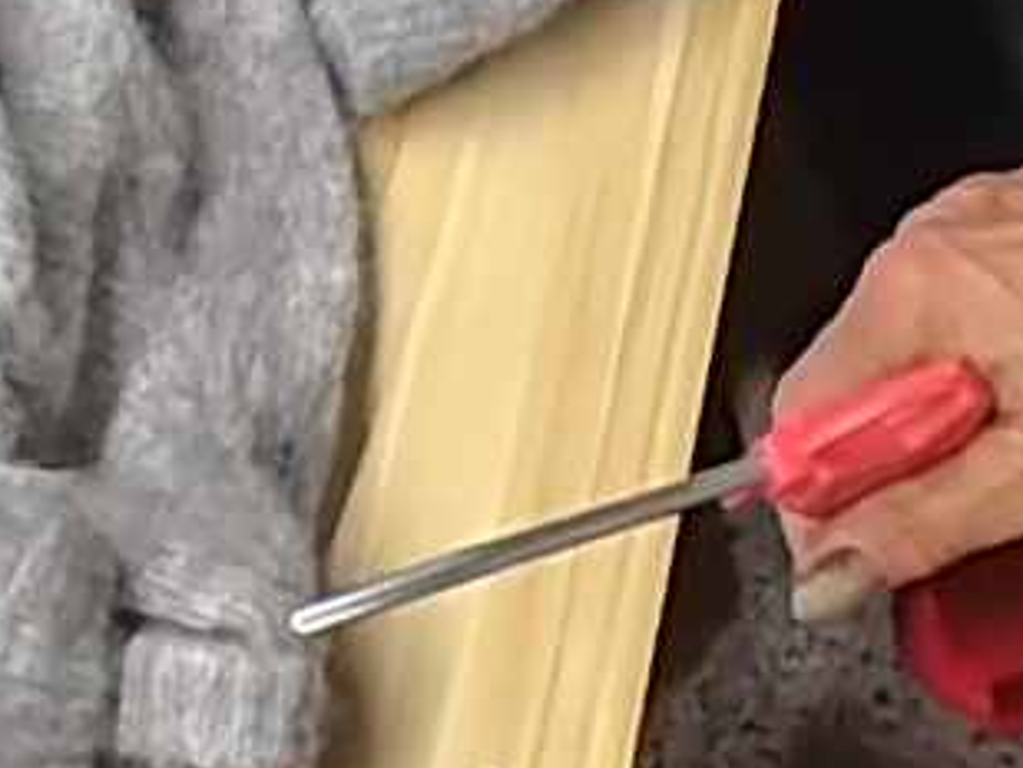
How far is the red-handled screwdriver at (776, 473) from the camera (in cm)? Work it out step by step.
Edge pixels: (297, 638), (976, 375)
Actual span across the view: about 14.8 cm
Span in pixels = sqrt((976 - 297)^2 + (638 - 375)^2) = 728 px
Focal length: about 1960 px
Distance = focal length * actual span / span in pixels = 1960 * 14.8 / 728 = 39.8 cm
